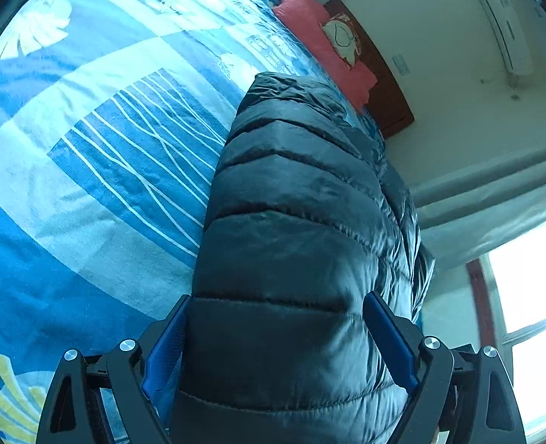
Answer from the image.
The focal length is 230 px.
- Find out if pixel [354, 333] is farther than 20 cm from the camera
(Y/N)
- N
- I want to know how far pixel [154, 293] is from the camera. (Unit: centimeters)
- 11.5 cm
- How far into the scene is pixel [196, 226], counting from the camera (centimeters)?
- 15.5 cm
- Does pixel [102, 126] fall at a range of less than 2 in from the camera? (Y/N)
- N
